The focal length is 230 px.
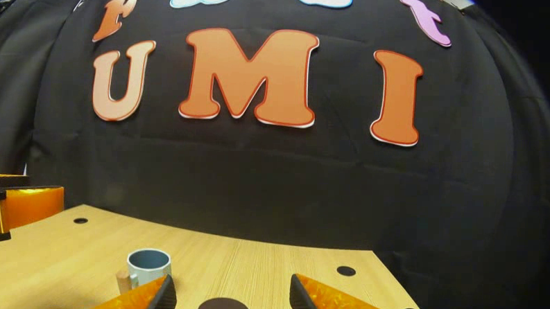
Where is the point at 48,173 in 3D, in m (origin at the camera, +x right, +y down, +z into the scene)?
(-0.936, 0.044, 0.574)

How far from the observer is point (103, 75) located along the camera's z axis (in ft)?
1.983

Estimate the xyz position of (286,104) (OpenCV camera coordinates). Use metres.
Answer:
(0.035, -0.149, 0.577)

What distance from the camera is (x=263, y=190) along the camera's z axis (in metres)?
0.631

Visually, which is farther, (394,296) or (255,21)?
(255,21)

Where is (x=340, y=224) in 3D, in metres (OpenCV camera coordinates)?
(0.209, 0.230, 0.636)

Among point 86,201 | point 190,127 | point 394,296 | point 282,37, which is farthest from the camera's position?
point 86,201

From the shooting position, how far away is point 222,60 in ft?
1.860

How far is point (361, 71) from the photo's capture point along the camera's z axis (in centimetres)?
55.4

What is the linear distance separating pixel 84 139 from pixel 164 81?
1.486 feet

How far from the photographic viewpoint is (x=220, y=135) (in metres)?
0.611

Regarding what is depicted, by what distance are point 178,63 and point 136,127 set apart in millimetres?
274

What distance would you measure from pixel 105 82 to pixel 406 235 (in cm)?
121.6

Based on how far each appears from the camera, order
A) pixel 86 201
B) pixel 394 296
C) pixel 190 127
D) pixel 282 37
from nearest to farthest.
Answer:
pixel 394 296 < pixel 282 37 < pixel 190 127 < pixel 86 201

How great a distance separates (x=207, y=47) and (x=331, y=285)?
2.569 ft

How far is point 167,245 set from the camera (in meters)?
0.507

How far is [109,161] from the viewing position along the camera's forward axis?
2.149 ft

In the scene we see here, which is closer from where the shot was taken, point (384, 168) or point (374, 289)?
point (374, 289)

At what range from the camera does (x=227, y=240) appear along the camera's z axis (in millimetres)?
625

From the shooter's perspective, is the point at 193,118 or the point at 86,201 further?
the point at 86,201

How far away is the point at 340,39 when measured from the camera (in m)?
0.544

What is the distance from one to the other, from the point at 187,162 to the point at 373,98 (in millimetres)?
578

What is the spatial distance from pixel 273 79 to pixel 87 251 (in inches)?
27.36
